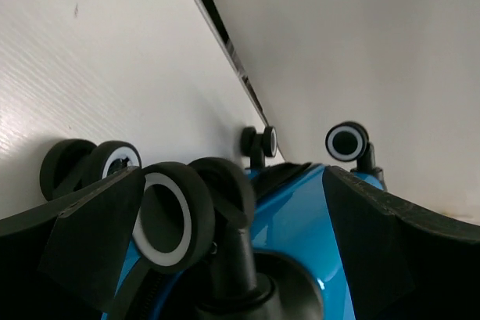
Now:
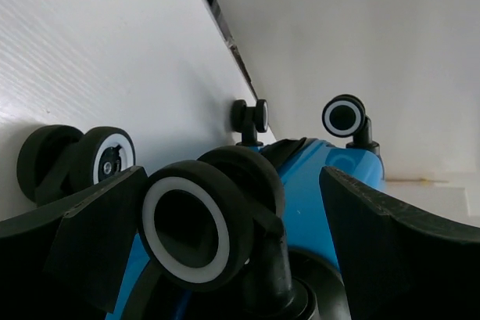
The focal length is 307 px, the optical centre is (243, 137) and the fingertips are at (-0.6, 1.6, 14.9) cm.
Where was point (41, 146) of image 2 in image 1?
[61, 156]
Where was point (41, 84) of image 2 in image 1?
[66, 105]
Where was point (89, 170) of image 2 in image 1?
[98, 177]
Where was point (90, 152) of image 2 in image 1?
[100, 162]
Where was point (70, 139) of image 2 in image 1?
[86, 151]
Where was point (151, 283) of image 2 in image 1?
[139, 279]
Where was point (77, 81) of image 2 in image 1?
[97, 103]
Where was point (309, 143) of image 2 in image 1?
[313, 167]
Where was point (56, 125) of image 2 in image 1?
[75, 139]
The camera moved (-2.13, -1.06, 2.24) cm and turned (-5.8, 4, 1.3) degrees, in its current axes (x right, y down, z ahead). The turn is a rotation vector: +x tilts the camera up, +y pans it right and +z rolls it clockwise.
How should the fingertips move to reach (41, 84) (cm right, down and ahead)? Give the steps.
In image 1: (66, 105)
Lens distortion: small, but the parallax is too slight for a reliable depth
Estimated depth ≈ 20.1 cm
Right of the camera ≈ -13.5 cm
Down from the camera ≈ -3.5 cm
Offset = (right, down, depth) − fingertips = (-13.5, -3.5, 20.1) − (-0.6, 1.6, 14.9) = (-12.9, -5.1, 5.2) cm
Would the fingertips close on that exact spot? no
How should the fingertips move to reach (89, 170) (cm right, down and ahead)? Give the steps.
In image 1: (98, 177)
Lens distortion: small
Without the rotation = (98, 177) rotated by (5.8, -4, -1.3) degrees = (73, 150)
Shift in y = 150 − 170 = -20 px
Pixels from centre = 150 − 137 = 13 px
Depth = (focal length × move down − pixels from centre × move ahead) ÷ shift = (307 × (-1.06) − 13 × 2.24) ÷ (-20) = (-325.42 − 29.12) ÷ (-20) = -354.54 ÷ (-20) = 17.7 cm
Right of the camera = (x − centre x) × depth ÷ focal length = (89 − 243) × 17.7 ÷ 307 = -8.9 cm
Down from the camera = (y − centre y) × depth ÷ focal length = (170 − 137) × 17.7 ÷ 307 = 1.9 cm
Offset = (right, down, depth) − fingertips = (-8.9, 1.9, 17.7) − (-0.6, 1.6, 14.9) = (-8.3, 0.3, 2.8) cm
Would the fingertips close on that exact spot? no
